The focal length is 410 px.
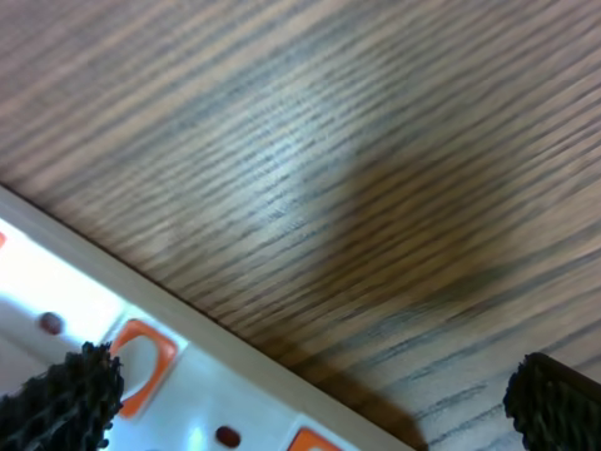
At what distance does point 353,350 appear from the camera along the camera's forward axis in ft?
0.404

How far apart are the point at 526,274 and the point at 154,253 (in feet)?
0.367

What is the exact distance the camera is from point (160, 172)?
0.412 feet

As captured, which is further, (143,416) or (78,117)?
(78,117)

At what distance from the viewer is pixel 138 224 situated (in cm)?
12.8

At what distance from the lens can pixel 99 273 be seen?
11.6 cm

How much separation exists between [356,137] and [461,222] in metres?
0.039

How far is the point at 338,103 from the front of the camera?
117mm

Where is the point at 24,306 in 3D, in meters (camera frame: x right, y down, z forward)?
(-0.071, 0.021, 0.109)

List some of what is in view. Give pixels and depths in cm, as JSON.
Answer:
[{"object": "red switch", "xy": [134, 355], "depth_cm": 10.8}]

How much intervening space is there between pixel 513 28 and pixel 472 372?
10.0cm

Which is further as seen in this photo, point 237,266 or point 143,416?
point 237,266

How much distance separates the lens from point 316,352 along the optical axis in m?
0.125

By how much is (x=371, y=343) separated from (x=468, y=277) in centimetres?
3.5

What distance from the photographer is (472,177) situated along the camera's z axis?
0.114 metres

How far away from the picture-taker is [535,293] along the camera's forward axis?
0.114 m

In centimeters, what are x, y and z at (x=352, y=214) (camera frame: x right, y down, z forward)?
(1.5, -0.3, 11.9)
